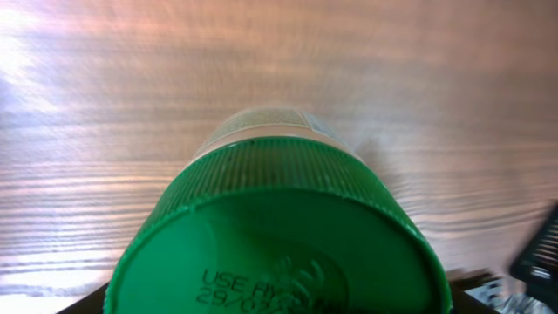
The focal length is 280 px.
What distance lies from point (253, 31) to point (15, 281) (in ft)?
1.140

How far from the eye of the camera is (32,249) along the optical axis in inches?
10.76

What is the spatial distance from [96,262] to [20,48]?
0.216 meters

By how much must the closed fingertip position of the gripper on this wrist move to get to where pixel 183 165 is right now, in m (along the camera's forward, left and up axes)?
(0.213, 0.104, 0.026)

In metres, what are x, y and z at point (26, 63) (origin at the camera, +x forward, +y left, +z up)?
(0.254, 0.230, 0.086)

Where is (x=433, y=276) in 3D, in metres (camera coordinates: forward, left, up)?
(0.061, -0.033, -0.025)

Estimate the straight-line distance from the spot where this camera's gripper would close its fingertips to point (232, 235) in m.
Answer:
0.043

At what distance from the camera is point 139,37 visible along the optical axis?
0.280 m

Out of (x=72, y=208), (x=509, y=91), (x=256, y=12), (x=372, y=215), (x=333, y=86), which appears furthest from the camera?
(x=509, y=91)

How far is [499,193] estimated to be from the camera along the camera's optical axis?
0.480 m

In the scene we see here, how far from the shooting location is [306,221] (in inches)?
2.22

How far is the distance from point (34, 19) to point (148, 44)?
9.4cm

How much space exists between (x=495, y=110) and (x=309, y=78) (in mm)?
331

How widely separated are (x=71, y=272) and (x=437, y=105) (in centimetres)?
50.0

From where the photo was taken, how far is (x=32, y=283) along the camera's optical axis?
0.277 m

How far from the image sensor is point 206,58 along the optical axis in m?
0.302

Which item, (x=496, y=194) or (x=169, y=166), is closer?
(x=169, y=166)

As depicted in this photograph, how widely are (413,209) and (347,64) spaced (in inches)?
9.30

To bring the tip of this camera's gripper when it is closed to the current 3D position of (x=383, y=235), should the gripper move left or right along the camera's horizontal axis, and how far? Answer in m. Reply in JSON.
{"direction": "right", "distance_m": 0.022}

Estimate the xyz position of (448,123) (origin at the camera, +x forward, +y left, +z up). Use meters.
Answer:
(0.423, -0.253, 0.052)

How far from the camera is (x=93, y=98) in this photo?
0.274 meters

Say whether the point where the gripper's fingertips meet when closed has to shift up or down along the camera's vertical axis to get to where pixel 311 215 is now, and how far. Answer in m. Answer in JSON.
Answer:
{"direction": "up", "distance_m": 0.022}

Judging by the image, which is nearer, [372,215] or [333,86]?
[372,215]

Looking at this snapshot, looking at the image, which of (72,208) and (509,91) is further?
(509,91)

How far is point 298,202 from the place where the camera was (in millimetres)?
55

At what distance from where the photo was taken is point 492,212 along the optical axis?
1.574ft

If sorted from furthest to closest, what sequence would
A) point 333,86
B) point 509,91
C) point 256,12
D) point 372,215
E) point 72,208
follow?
point 509,91 > point 333,86 > point 256,12 > point 72,208 > point 372,215
